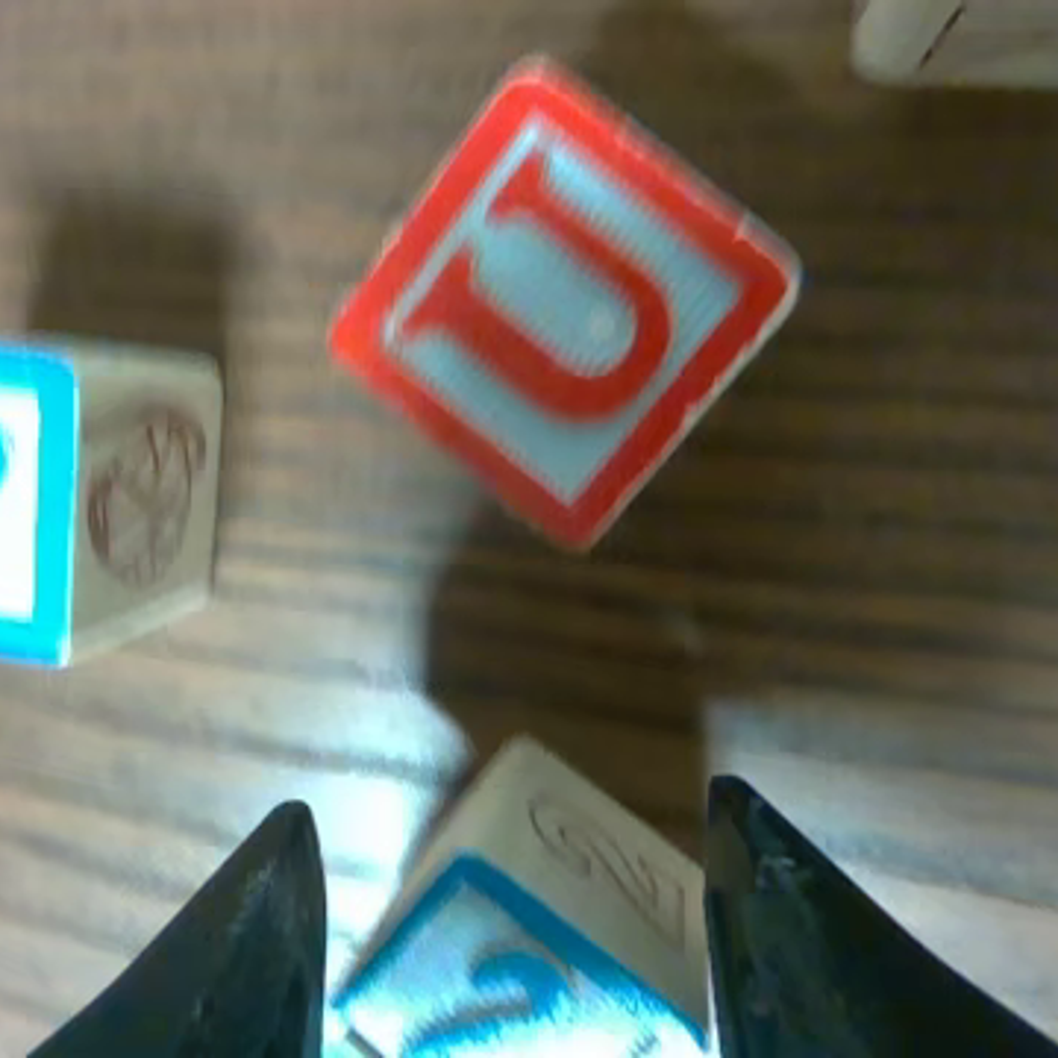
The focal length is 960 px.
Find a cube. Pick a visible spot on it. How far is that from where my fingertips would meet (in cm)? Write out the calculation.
Where the fingertips would meet: at (485, 875), depth ≈ 9.5 cm
Cube: at (16, 454), depth ≈ 9.2 cm
Ahead = object depth − fingertip depth = 9.2 − 9.5 = -0.3 cm
Right of the fingertips ≈ -4.5 cm
Down from the fingertips ≈ -4.2 cm
Distance = √(ahead² + right² + down²) = √((-0.3)² + (-4.5)² + (-4.2)²) = 6.2 cm
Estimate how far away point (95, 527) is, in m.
0.095
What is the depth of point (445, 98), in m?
0.108
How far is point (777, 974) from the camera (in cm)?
7.2
